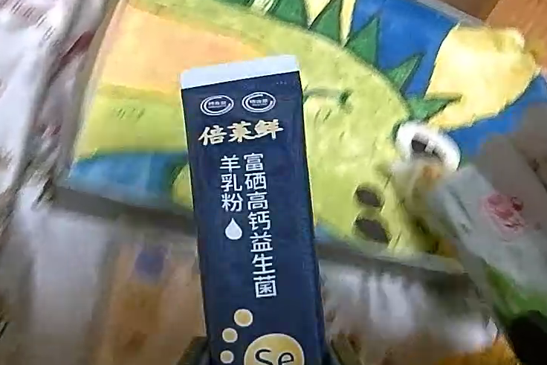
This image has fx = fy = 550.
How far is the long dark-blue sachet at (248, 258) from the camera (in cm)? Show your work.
True size ≈ 3.2 cm
Endpoints: (198, 262), (315, 253)
Size in the image = √((315 - 198)² + (262 - 253)²) = 117 px
Distance from the camera = focal length · true size / size in the image = 550 · 3.2 / 117 = 15.0 cm
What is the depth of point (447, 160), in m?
0.39
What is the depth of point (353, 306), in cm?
30.2
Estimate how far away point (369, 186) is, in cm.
35.3
